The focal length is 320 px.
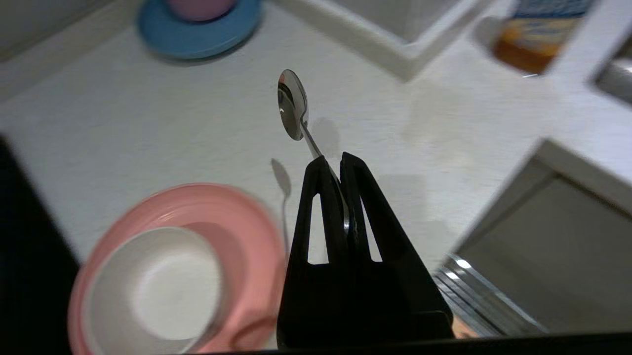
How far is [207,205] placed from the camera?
34.2cm

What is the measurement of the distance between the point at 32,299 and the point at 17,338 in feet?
0.12

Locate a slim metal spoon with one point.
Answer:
[292, 106]

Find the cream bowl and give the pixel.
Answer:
(158, 286)

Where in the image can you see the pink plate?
(257, 231)

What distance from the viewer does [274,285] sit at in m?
0.30

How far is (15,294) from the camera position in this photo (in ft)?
1.08

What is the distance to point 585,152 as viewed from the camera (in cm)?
35.0

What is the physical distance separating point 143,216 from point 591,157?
1.602 ft

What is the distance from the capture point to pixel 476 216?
0.32 meters

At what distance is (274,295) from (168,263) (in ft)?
0.37

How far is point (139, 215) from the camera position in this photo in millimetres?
343

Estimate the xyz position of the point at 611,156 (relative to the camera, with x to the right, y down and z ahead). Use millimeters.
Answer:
(323, -24, 347)

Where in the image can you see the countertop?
(148, 118)

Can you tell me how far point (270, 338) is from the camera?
27.9cm

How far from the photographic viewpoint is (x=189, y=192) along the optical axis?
344 mm

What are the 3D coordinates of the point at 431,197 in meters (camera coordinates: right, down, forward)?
(0.122, 0.019, 0.334)
